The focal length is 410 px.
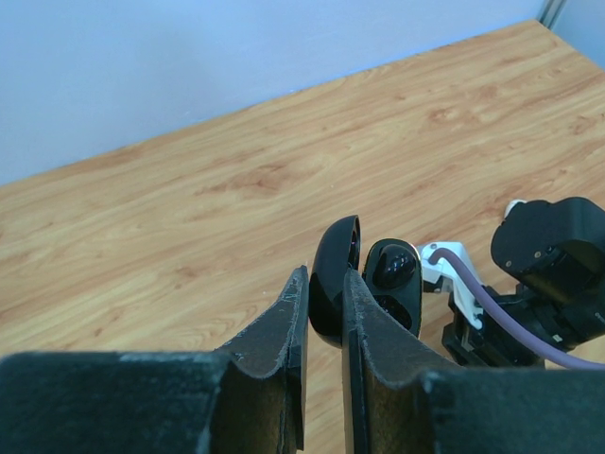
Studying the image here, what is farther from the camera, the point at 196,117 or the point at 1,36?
the point at 196,117

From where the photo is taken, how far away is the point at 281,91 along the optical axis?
674 mm

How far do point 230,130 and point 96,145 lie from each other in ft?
0.616

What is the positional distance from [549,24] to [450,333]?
2.654 feet

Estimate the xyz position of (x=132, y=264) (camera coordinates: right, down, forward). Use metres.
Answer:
(-0.207, 0.046, 0.515)

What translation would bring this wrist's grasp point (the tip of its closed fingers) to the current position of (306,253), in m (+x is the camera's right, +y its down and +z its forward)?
(-0.003, 0.014, 0.371)

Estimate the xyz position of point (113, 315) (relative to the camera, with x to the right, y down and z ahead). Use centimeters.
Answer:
(-21.4, 10.1, 48.0)

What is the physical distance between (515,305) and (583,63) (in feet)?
2.177

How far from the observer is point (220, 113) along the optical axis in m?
0.655

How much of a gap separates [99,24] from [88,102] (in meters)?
0.106

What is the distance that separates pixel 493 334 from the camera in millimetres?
324

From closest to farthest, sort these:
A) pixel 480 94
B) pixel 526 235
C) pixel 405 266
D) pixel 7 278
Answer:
pixel 405 266
pixel 526 235
pixel 7 278
pixel 480 94

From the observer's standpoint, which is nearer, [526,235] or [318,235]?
[526,235]

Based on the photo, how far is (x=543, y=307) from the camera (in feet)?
0.983

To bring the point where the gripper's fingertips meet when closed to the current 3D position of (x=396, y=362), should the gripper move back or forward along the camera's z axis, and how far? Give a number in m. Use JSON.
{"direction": "back", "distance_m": 0.077}

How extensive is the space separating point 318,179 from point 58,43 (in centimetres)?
34.6

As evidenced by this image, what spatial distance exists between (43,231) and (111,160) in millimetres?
133

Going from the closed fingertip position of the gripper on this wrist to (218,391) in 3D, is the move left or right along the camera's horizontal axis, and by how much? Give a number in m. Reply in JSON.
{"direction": "left", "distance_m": 0.017}

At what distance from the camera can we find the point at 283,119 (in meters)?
0.651

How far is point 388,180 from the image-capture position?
58.3 cm

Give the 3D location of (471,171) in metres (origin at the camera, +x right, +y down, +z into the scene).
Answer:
(0.252, -0.082, 0.591)

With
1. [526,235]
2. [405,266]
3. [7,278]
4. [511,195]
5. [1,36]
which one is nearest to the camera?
[405,266]

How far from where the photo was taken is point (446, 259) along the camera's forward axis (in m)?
0.334

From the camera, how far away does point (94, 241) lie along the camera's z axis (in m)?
0.533

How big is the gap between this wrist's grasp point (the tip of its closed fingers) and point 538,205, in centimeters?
19.7

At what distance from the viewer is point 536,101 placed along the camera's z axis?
2.215ft
